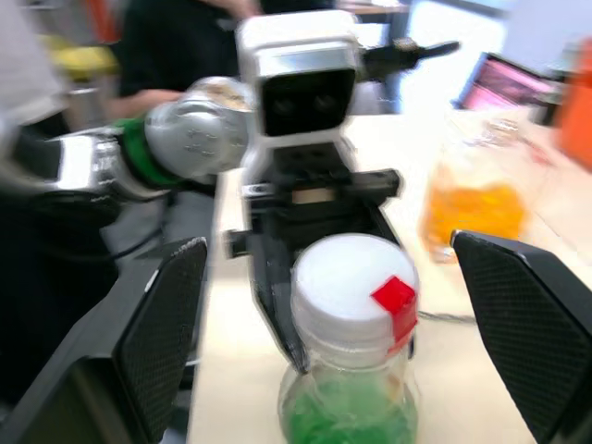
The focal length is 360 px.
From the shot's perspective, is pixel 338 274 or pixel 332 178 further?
pixel 332 178

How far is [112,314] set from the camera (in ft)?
0.202

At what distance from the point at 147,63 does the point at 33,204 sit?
2.343 feet

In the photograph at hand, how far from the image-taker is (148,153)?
0.267m

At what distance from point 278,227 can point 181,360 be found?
9.8 centimetres

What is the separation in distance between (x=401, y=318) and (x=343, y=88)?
9.5cm

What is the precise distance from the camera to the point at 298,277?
0.098 m

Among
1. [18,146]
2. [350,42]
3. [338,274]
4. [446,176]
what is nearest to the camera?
[338,274]

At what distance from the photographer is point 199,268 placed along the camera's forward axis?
0.320 feet

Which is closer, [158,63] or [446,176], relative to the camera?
[446,176]

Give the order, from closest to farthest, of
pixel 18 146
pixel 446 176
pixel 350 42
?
pixel 350 42 < pixel 18 146 < pixel 446 176

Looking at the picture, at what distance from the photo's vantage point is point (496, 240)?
0.285ft

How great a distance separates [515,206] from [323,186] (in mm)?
264

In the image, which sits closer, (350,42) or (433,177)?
(350,42)

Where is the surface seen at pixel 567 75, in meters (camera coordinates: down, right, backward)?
(-0.234, 0.450, -0.592)

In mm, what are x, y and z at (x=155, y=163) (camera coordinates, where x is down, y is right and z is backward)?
(-40, -105, -271)

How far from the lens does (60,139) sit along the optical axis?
0.289 meters

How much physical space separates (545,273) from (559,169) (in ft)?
1.877

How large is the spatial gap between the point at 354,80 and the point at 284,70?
0.095 feet

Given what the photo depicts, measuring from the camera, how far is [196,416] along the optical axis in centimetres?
25.1

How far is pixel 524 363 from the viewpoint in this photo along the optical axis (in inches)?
2.83

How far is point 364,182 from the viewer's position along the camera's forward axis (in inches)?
6.77

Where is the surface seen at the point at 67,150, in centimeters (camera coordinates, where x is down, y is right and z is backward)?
(-5.3, -18.1, -28.4)
